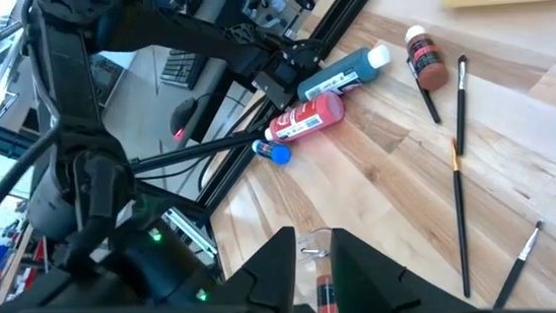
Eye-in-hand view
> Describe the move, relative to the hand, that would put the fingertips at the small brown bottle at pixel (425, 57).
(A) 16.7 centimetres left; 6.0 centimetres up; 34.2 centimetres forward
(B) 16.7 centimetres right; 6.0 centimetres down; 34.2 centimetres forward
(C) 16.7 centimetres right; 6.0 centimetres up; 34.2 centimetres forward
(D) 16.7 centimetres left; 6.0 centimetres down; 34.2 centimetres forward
C
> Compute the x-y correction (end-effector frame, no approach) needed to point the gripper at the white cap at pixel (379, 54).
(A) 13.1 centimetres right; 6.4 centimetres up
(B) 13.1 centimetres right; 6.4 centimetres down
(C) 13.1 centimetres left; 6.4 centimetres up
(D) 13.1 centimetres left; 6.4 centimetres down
A
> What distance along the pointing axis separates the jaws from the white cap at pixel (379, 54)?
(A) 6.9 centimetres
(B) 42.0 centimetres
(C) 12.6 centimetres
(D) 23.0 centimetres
B
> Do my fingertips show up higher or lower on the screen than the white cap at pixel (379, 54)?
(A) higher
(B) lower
B
